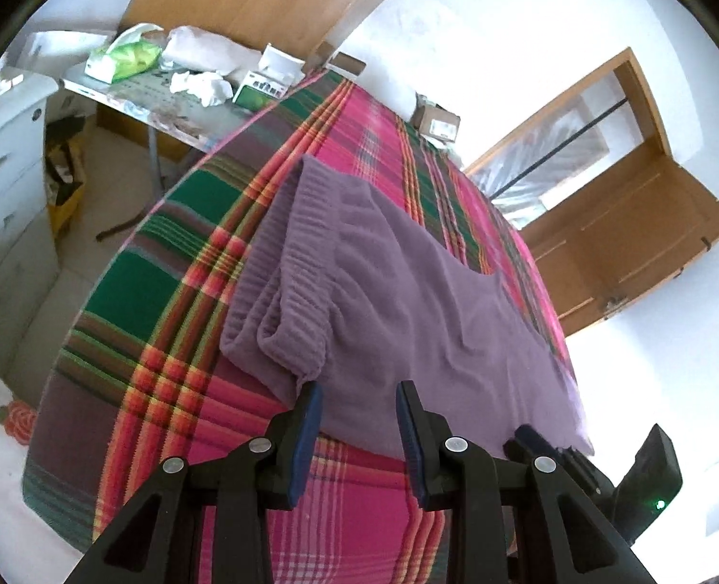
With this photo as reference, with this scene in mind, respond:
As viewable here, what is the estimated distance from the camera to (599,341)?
1302 mm

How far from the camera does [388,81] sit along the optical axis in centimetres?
119.9

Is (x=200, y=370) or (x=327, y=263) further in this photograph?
(x=327, y=263)

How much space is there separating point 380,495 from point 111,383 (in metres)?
0.134

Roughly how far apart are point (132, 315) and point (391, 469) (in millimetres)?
146

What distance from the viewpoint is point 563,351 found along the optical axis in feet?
1.762

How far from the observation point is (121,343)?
0.088 metres

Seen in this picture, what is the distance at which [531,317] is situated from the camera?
1.475 feet

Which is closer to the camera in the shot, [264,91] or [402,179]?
[402,179]

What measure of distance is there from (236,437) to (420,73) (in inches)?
62.56

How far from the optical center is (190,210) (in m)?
0.140

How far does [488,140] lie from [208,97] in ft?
4.831

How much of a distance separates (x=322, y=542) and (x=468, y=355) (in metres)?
0.179

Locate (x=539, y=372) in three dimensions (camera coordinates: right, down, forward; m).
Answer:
(0.232, 0.100, 0.320)

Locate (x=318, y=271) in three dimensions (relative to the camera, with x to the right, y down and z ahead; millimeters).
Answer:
(-20, -10, 143)

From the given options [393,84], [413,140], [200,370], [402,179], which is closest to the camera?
[200,370]

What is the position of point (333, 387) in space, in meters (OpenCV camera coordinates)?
(-0.012, 0.043, 0.129)

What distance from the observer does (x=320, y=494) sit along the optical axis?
0.352ft

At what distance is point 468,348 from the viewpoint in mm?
228

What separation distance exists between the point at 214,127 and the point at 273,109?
0.202m

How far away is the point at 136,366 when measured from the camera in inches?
3.49

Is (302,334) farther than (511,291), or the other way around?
(511,291)

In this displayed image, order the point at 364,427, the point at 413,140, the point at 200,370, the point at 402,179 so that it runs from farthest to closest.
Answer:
the point at 413,140 → the point at 402,179 → the point at 364,427 → the point at 200,370
